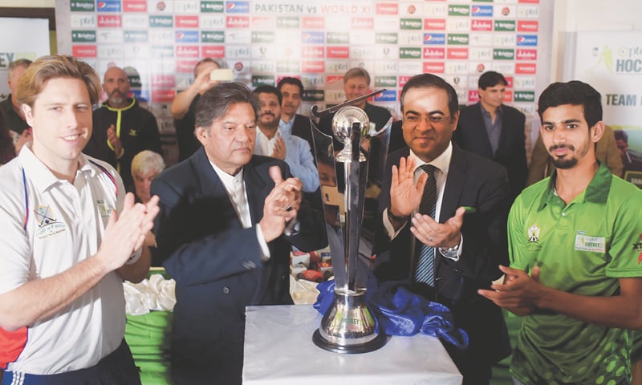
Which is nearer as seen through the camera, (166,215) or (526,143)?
(166,215)

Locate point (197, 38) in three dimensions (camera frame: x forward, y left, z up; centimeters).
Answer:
(507, 106, 132)

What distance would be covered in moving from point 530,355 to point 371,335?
703 millimetres

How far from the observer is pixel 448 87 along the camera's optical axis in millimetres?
2107

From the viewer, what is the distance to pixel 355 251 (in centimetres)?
144

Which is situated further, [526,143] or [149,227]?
[526,143]

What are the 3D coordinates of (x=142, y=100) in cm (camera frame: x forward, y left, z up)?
(509, 154, 79)

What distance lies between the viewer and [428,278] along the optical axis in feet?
6.44

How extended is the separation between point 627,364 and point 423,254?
682mm

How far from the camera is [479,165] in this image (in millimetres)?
2057

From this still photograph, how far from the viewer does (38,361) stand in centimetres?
145

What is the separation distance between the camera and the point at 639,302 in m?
1.64

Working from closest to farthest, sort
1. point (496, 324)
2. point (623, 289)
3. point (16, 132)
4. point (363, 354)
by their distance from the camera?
point (363, 354), point (623, 289), point (496, 324), point (16, 132)

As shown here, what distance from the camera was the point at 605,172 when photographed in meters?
1.76

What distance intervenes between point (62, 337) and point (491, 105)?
415 centimetres

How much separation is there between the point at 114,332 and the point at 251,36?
3.89 metres

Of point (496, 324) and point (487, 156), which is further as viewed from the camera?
point (487, 156)

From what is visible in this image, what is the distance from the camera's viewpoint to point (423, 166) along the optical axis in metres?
2.09

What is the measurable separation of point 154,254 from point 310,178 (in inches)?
107

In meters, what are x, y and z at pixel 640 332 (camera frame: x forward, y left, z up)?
(2.17, -1.17, -0.51)

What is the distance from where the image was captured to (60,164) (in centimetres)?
153

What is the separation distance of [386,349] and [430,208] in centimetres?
76

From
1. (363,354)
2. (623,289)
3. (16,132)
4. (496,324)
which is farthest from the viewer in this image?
(16,132)
